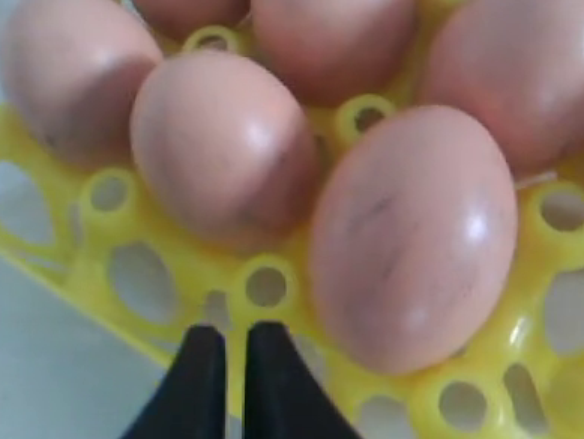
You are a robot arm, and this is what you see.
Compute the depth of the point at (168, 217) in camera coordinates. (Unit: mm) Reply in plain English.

In camera coordinates, the point at (168, 217) has a depth of 181 mm.

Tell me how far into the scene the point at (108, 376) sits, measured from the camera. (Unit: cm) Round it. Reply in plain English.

Seen from the camera, the point at (108, 376) lies at a depth of 21 cm.

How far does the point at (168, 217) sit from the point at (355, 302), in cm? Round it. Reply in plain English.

In the real scene, the point at (355, 302) and the point at (168, 217) are separated by 6 cm, point to point.

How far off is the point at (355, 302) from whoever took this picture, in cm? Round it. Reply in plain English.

From where the picture was taken, the point at (355, 302) is about 15 cm away.

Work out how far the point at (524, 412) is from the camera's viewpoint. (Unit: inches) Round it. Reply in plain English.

The depth of the point at (524, 412) is 7 in.

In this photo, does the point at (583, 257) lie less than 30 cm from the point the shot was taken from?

yes

